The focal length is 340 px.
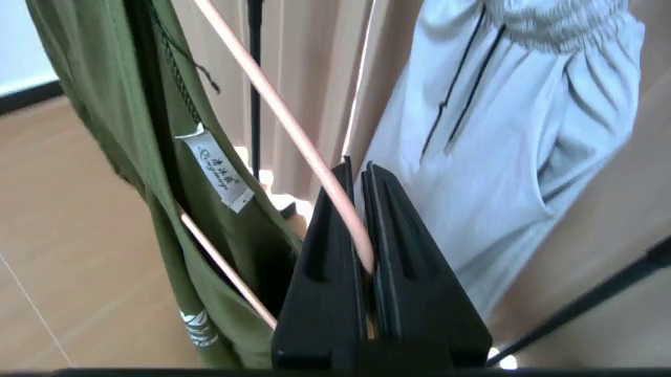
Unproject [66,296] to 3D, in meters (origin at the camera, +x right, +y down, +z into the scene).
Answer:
(-0.766, 0.311, 0.976)

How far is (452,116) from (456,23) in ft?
0.280

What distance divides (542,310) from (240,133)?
106.0 centimetres

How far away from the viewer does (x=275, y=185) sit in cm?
126.9

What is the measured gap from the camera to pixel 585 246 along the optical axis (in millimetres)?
680

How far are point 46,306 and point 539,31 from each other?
1.268m

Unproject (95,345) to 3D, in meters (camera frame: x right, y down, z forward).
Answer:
(-0.633, 0.418, 0.907)

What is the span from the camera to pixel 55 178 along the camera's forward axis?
1.232m

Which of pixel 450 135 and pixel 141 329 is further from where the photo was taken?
pixel 141 329

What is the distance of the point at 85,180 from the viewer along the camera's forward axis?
1.245 metres

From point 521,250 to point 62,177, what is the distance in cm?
148.7

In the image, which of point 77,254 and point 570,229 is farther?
point 77,254

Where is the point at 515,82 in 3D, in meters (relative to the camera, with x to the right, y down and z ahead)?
(0.141, -0.083, 0.262)

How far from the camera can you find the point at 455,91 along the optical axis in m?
0.311

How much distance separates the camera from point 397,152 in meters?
0.451

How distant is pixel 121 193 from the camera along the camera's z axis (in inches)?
48.32

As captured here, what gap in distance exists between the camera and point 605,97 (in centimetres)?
25.6

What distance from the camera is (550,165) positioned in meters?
0.296

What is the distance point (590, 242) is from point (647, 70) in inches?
13.45

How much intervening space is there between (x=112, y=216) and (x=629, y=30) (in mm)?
1348

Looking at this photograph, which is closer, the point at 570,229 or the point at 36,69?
the point at 570,229

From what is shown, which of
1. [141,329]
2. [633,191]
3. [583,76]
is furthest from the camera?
[141,329]

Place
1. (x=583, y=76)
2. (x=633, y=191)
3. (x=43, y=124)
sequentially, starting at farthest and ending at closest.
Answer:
(x=43, y=124) → (x=633, y=191) → (x=583, y=76)
